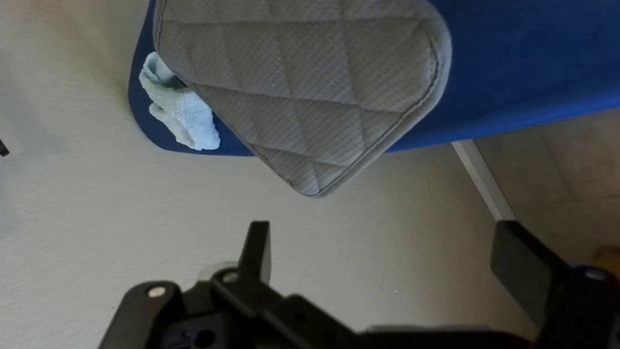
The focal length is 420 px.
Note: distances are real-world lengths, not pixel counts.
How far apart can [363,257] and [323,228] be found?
0.156 m

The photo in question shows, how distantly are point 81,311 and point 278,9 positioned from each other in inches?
25.79

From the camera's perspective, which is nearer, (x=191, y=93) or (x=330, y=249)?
(x=191, y=93)

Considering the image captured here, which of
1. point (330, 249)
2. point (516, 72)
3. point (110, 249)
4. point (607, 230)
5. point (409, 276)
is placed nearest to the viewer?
point (516, 72)

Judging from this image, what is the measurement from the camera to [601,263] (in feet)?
4.544

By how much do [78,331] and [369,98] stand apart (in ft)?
2.227

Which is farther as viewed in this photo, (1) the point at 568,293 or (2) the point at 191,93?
(2) the point at 191,93

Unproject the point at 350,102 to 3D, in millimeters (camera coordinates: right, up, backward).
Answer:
(27, 48, -277)

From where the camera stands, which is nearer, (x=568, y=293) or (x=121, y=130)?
(x=568, y=293)

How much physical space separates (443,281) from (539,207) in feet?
1.567

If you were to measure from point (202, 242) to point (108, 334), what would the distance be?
779 millimetres

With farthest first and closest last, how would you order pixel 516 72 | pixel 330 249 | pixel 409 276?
pixel 409 276
pixel 330 249
pixel 516 72

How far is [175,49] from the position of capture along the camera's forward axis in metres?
0.360

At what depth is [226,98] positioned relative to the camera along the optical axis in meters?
0.358

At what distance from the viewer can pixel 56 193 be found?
0.704 m

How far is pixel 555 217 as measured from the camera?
56.75 inches

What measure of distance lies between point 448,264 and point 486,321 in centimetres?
27.0

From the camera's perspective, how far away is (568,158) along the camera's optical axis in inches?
51.26

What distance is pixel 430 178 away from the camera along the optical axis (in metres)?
1.331

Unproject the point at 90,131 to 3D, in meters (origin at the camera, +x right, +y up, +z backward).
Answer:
(-0.398, 0.077, -0.751)

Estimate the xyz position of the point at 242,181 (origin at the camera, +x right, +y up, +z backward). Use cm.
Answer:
(-15.1, -1.6, -92.1)

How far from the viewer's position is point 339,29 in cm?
25.4

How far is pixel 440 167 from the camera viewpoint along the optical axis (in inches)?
54.06
